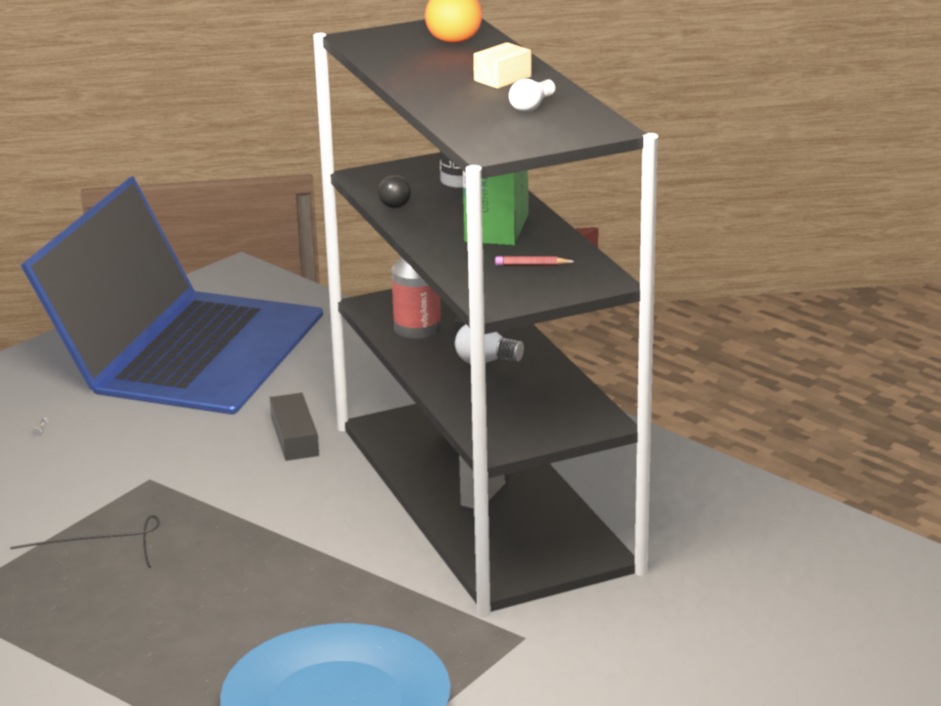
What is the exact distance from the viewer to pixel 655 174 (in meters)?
2.137

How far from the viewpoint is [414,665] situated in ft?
7.229

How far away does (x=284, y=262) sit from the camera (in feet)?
12.111

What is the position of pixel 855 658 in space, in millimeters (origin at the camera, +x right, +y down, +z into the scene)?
(431, 342, 2217)

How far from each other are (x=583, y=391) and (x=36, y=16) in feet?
8.435

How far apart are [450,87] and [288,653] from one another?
667 millimetres

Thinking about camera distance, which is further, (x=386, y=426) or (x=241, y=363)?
(x=241, y=363)

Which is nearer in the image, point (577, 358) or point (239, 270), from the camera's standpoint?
point (239, 270)

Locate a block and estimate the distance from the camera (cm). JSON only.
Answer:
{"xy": [294, 427], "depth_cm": 264.2}

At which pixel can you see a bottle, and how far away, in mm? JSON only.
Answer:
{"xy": [413, 303], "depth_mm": 2488}

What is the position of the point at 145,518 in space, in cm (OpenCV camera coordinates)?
(-41.1, 20.9, 251.1)

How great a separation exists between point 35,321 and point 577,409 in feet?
9.250

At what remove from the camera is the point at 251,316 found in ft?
9.798

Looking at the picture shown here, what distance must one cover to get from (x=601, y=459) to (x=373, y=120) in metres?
2.279

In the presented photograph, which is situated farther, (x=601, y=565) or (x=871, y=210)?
(x=871, y=210)

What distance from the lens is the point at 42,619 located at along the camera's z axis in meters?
2.319

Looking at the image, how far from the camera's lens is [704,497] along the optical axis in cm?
252.6

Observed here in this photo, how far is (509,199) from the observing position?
7.518 feet

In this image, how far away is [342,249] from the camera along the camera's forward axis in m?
4.893
